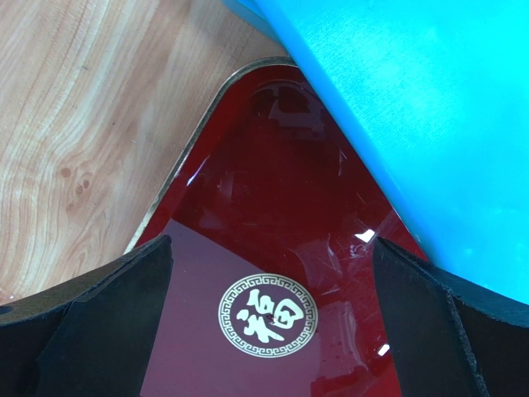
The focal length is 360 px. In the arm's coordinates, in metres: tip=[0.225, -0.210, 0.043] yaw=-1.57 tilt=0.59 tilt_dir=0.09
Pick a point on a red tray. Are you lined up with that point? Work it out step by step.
Red tray: pixel (271, 211)
Going straight down, the gripper lands at: (276, 221)
Gap right in the picture ≈ -0.002 m
Gap up in the picture ≈ 0.005 m
Picture right, in the arm's axes = (cos(yaw), sin(yaw)) = (cos(-1.57), sin(-1.57)) = (0.001, -1.000)
Picture up, in the arm's axes = (-sin(yaw), cos(yaw)) = (1.000, 0.001)
Move = gap right * picture right + gap up * picture up = -0.002 * (0.001, -1.000) + 0.005 * (1.000, 0.001) = (0.005, 0.002) m
New position = tip + move = (0.225, -0.210) + (0.005, 0.002) = (0.230, -0.208) m
Distance to move = sqrt(0.005^2 + 0.002^2) = 0.005 m
Lined up (within 0.02 m)? 0.005 < 0.02, so yes
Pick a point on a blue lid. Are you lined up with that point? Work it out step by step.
Blue lid: pixel (468, 86)
Going straight down, the gripper lands at: (276, 221)
Gap right in the picture ≈ 0.054 m
Gap up in the picture ≈ 0.064 m
Picture right, in the arm's axes = (cos(yaw), sin(yaw)) = (cos(-1.57), sin(-1.57)) = (0.001, -1.000)
Picture up, in the arm's axes = (-sin(yaw), cos(yaw)) = (1.000, 0.001)
Move = gap right * picture right + gap up * picture up = 0.054 * (0.001, -1.000) + 0.064 * (1.000, 0.001) = (0.064, -0.054) m
New position = tip + move = (0.225, -0.210) + (0.064, -0.054) = (0.289, -0.264) m
Distance to move = sqrt(0.064^2 + (-0.054)^2) = 0.084 m
Lined up (within 0.02 m)? 0.084 >= 0.02, so no
